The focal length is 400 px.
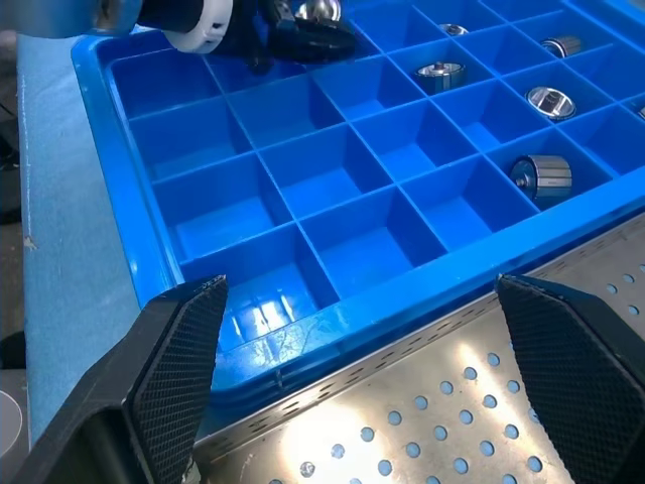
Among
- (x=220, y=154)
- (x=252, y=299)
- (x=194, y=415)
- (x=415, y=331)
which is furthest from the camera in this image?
(x=220, y=154)

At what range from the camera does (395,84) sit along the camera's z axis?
26.2cm

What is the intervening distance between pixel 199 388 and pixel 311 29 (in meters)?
0.221

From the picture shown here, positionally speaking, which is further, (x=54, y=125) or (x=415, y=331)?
(x=54, y=125)

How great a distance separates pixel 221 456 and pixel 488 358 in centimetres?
13.2

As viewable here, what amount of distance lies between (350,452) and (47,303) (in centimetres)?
17.9

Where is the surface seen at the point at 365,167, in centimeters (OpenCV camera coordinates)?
(2.7, -4.2, 22.9)

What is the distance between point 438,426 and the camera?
0.585ft

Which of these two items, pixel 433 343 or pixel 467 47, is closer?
pixel 433 343

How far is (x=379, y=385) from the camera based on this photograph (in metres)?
0.186

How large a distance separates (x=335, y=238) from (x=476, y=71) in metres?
0.155

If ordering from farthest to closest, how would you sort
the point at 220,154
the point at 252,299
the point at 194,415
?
the point at 220,154 → the point at 252,299 → the point at 194,415

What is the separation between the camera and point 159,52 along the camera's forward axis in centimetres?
24.3

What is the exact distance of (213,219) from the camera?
9.05 inches

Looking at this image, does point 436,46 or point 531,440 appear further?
point 436,46

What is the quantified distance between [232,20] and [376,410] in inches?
8.18

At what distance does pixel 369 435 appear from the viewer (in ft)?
0.574

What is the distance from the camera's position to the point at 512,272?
17.8cm

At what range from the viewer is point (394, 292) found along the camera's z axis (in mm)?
147

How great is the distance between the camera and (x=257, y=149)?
21.4 centimetres

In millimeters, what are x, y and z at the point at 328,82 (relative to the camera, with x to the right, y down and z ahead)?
(7, -103, 257)

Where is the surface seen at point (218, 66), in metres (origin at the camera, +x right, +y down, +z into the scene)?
(-0.065, -0.115, 0.261)

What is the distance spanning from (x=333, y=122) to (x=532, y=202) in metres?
0.124
